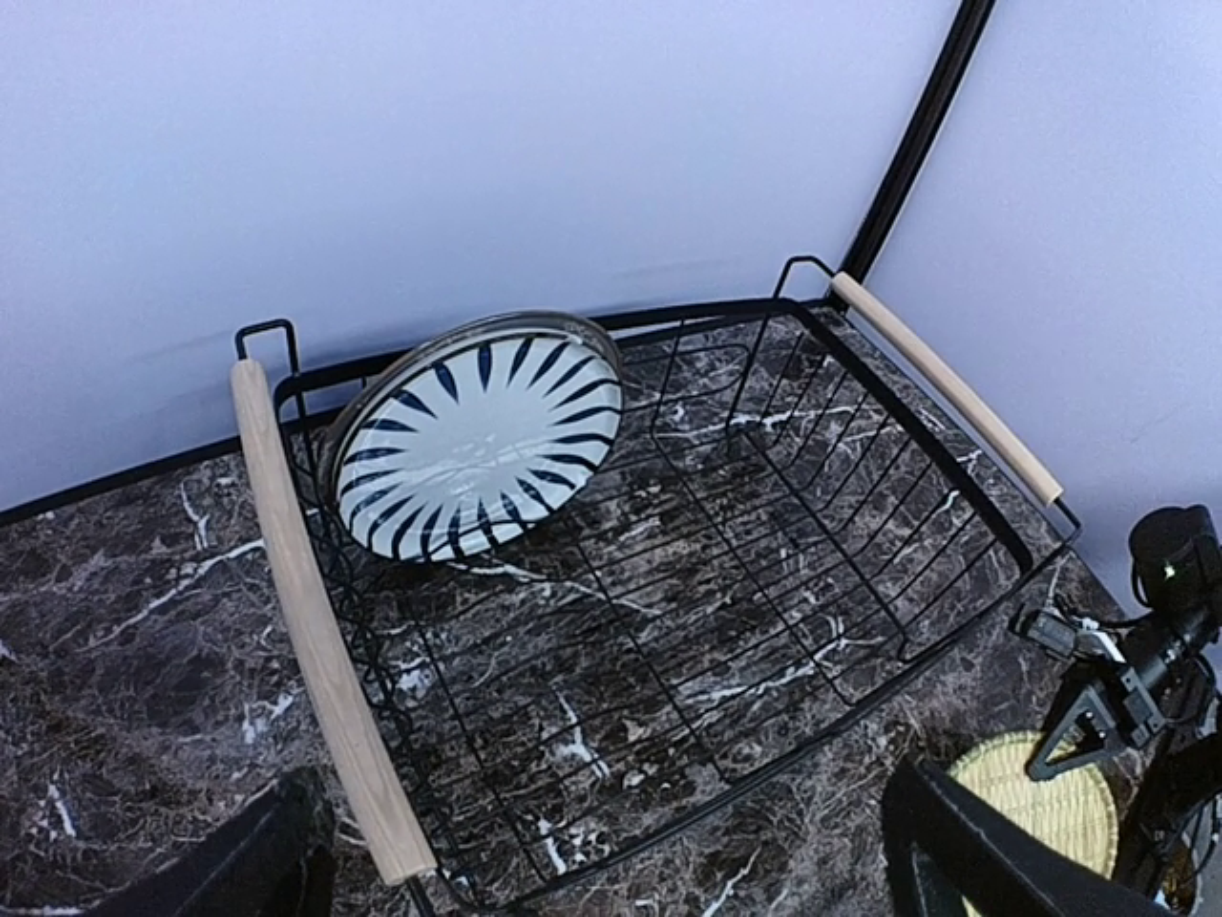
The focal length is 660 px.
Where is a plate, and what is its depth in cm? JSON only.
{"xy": [489, 425], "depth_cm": 40.7}
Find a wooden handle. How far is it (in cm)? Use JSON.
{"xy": [384, 812], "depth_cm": 17.6}
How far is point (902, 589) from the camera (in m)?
0.549
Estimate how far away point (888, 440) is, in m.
0.693
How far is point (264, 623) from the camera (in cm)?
40.6
